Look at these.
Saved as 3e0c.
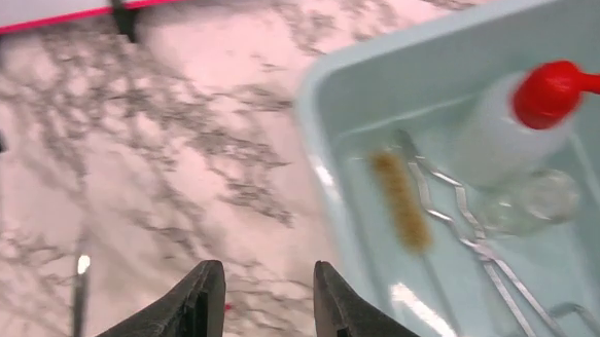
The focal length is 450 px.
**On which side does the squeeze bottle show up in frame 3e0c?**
right

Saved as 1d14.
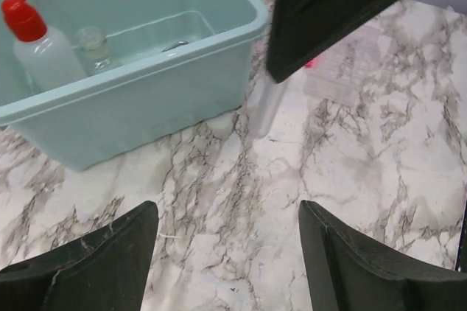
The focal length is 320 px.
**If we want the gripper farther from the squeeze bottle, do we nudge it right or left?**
right

